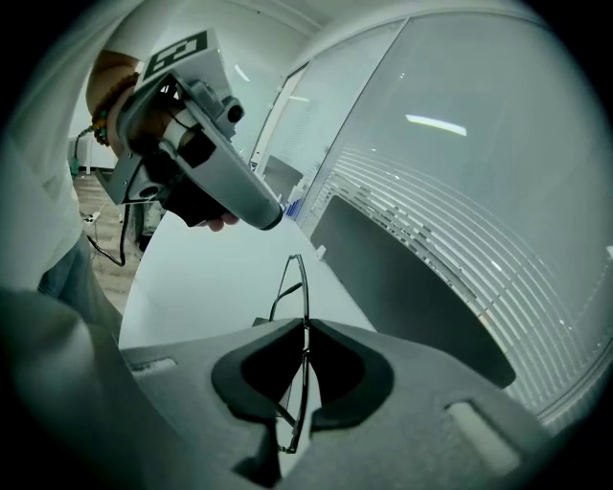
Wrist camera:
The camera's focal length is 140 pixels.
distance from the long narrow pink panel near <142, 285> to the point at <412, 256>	long narrow pink panel not found
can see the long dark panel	true
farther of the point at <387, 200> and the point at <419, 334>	the point at <387, 200>
